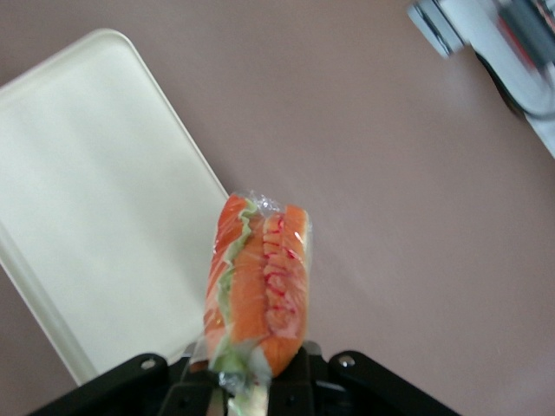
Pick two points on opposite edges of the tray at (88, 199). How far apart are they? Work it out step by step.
True size ~ 27.3 cm
Edge pixels: (7, 274), (200, 152)
Apparent size = sqrt((200 - 7)**2 + (274 - 152)**2) = 228 px
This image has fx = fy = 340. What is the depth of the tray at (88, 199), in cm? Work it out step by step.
Distance from the camera = focal length * true size / apparent size = 340 * 27.3 / 228 = 40.7 cm
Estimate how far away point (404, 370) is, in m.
0.410
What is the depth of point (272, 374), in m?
0.105
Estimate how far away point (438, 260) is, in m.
0.413
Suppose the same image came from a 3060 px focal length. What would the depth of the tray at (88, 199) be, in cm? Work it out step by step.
Distance from the camera = focal length * true size / apparent size = 3060 * 27.3 / 228 = 366.4 cm
